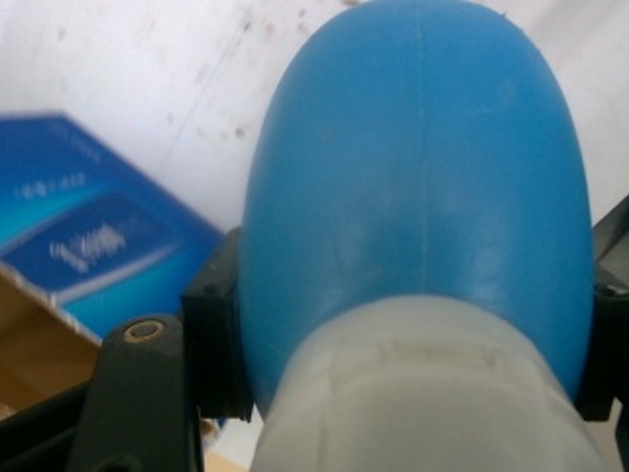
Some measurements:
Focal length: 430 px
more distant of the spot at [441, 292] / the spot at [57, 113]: The spot at [57, 113]
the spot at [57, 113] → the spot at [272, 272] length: 36.2 centimetres
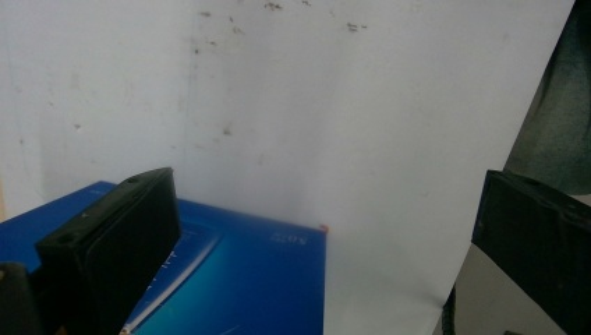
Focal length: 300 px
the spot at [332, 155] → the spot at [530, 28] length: 18.7 centimetres
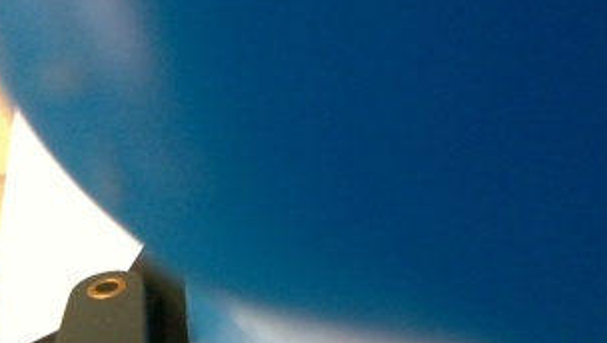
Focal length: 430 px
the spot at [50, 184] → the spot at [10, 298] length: 7.6 centimetres
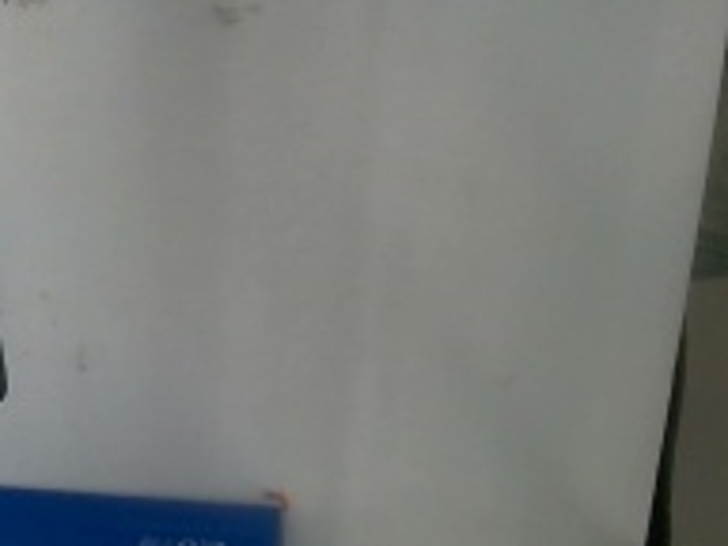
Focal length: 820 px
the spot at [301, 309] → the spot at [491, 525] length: 11.6 centimetres
